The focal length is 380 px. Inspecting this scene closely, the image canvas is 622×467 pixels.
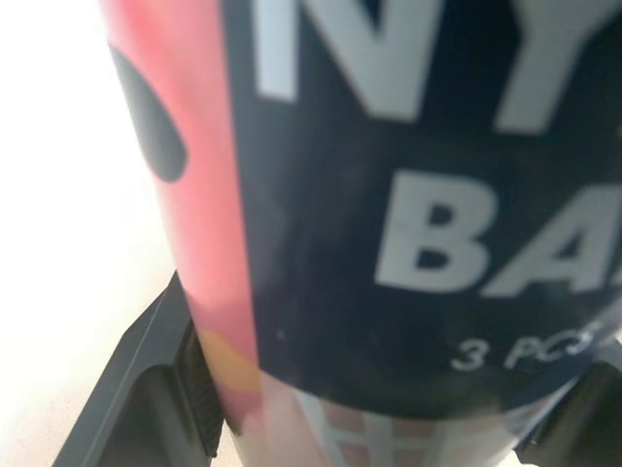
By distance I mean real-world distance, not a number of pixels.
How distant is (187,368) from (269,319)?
16mm

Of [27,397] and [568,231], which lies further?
[27,397]

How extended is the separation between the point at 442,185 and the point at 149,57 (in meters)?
0.041

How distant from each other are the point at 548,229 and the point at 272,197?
0.123 ft

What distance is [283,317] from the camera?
6.3 centimetres

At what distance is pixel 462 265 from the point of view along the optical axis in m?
0.053

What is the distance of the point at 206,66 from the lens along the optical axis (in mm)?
47

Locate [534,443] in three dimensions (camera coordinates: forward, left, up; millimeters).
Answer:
(69, -40, -39)

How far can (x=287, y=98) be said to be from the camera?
4.6cm

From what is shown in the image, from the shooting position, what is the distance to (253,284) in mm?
62

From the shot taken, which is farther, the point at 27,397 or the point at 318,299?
the point at 27,397

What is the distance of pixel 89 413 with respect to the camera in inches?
2.31

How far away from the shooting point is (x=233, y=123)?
0.162 ft

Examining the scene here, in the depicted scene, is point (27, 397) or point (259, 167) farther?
point (27, 397)

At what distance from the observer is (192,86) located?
0.049 m

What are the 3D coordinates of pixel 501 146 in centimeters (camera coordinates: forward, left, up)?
(4.5, -2.2, 1.0)

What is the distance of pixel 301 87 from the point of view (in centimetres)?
4.5

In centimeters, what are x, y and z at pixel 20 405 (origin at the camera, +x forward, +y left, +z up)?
(11.7, 9.1, -5.5)

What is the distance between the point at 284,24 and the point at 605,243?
5.2 cm
